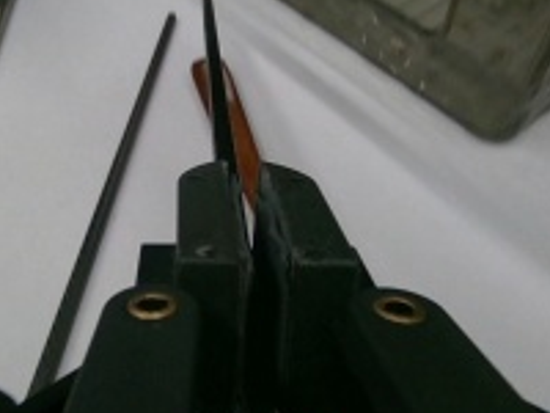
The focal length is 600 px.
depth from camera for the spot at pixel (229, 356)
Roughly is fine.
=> Around 0.07 m
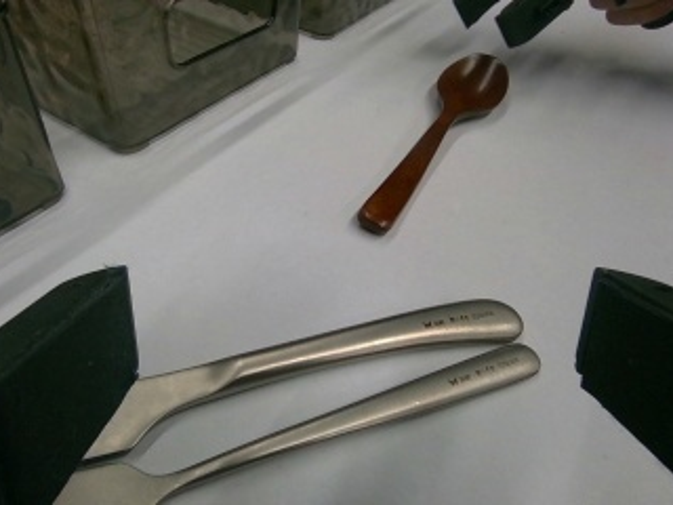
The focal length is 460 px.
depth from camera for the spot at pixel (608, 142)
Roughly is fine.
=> Around 0.28 m
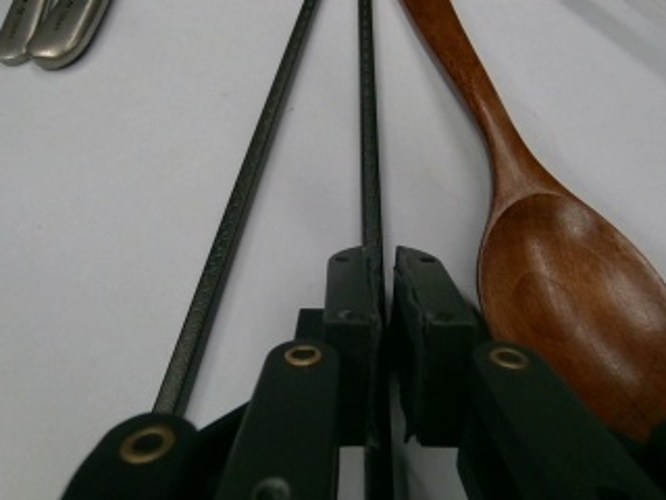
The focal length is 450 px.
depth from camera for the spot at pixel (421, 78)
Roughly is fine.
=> Around 0.14 m
